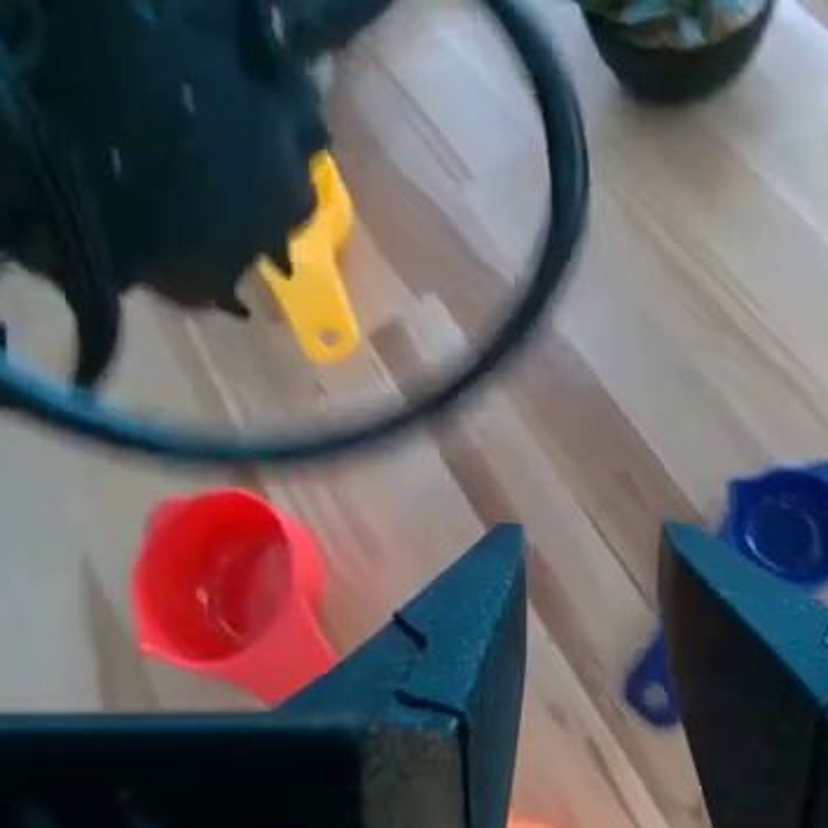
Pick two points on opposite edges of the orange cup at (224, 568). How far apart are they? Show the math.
Real size ≈ 9.1 cm
Opposite edges: (213, 492), (243, 689)
Size in pixels = √((243 - 213)² + (689 - 492)²) = 199 px
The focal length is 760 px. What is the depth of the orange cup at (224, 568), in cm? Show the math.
Distance from the camera = focal length · real size / size in pixels = 760 · 9.1 / 199 = 34.8 cm
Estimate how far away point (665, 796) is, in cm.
31.8
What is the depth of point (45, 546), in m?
0.412
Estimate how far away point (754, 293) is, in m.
0.384
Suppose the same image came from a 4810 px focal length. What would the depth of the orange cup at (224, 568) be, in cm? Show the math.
Distance from the camera = focal length · real size / size in pixels = 4810 · 9.1 / 199 = 220.0 cm
